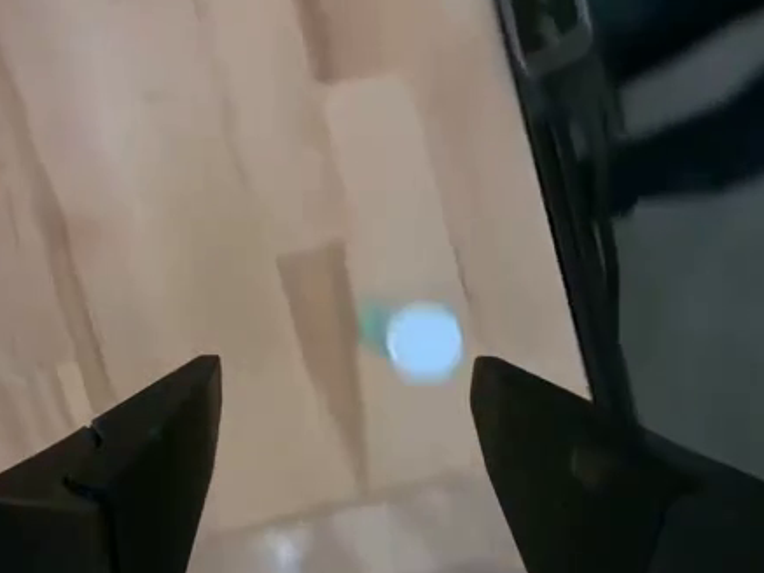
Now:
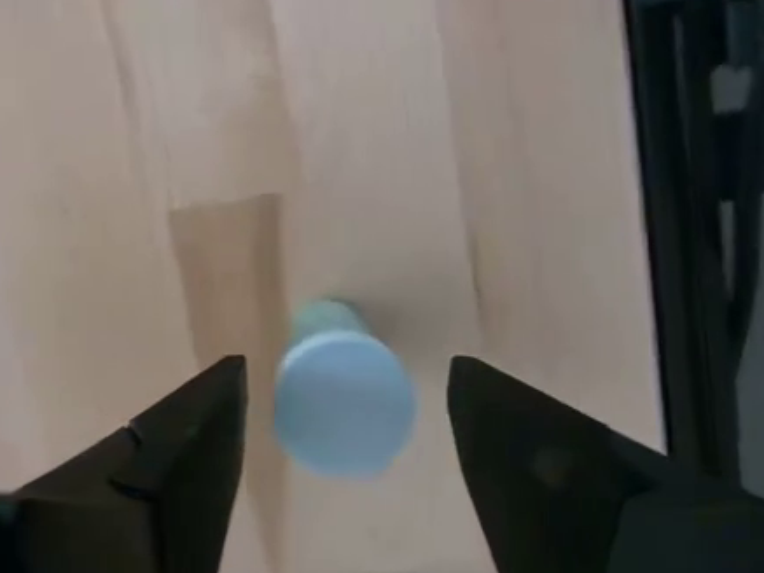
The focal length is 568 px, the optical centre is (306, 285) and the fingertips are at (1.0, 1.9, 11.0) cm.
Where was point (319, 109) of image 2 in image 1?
[359, 183]
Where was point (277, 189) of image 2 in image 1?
[340, 237]
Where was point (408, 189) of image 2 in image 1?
[417, 229]
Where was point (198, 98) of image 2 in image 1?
[287, 186]
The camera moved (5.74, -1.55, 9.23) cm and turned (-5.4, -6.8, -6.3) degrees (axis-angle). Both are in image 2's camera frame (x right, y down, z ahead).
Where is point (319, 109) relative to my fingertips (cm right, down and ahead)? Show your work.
Same point in image 1: (359, 183)
Lens distortion: small
With the camera's turn undone = (359, 183) rotated by (5.4, 6.8, 6.3) degrees = (444, 135)
Disparity in x = 444 - 319 = 125 px
Pixels from centre = 444 - 306 = 138 px
Depth = (focal length · move right - pixels from centre · move ahead) / disparity = (568 · 5.74 - 138 · 9.23) / 125 = (3260.32 - 1273.74) / 125 = 1986.58 / 125 = 15.9 cm
Right of the camera = (x - centre x) · depth / focal length = (319 - 306) · 15.9 / 568 = 0.4 cm
Down from the camera = (y - centre y) · depth / focal length = (109 - 285) · 15.9 / 568 = -4.9 cm
Offset = (right, down, depth) - fingertips = (0.4, -4.9, 15.9) - (1.0, 1.9, 11.0) = (-0.6, -6.8, 4.9) cm
Between the fingers? no
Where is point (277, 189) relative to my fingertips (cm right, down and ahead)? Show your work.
Same point in image 1: (340, 237)
Lens distortion: small
With the camera's turn undone = (340, 237) rotated by (5.4, 6.8, 6.3) degrees = (417, 189)
Disparity in x = 417 - 277 = 140 px
Pixels from centre = 417 - 306 = 111 px
Depth = (focal length · move right - pixels from centre · move ahead) / disparity = (568 · 5.74 - 111 · 9.23) / 140 = (3260.32 - 1024.53) / 140 = 2235.79 / 140 = 16.0 cm
Right of the camera = (x - centre x) · depth / focal length = (277 - 306) · 16.0 / 568 = -0.8 cm
Down from the camera = (y - centre y) · depth / focal length = (189 - 285) · 16.0 / 568 = -2.7 cm
Offset = (right, down, depth) - fingertips = (-0.8, -2.7, 16.0) - (1.0, 1.9, 11.0) = (-1.8, -4.6, 5.0) cm
Between the fingers? no
